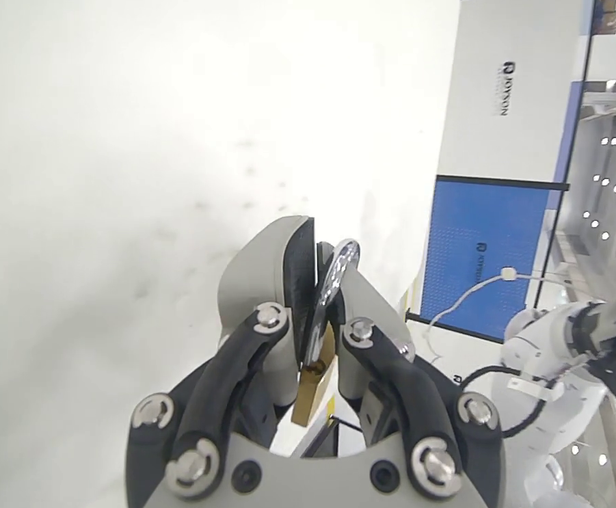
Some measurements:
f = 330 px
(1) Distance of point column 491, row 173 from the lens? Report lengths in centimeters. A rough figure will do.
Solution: 281 centimeters
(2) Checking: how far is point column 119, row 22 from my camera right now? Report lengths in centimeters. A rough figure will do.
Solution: 10 centimeters
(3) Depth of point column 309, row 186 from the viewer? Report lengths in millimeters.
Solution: 225 millimeters
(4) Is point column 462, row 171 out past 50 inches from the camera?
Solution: yep
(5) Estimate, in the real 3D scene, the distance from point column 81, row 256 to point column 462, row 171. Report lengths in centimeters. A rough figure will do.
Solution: 332 centimeters
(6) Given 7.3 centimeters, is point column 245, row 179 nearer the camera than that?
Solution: nope
